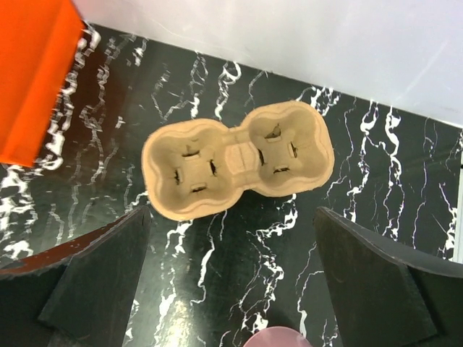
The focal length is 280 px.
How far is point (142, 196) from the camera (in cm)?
37.0
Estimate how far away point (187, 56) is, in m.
0.41
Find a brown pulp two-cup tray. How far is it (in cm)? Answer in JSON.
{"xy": [200, 163], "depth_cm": 35.2}
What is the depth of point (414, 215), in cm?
41.2
